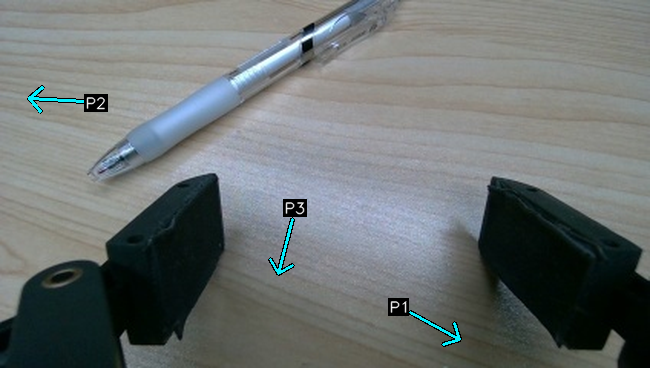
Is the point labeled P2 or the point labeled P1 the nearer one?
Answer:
point labeled P1
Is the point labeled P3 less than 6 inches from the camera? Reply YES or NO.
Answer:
YES
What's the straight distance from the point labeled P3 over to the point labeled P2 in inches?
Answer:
5
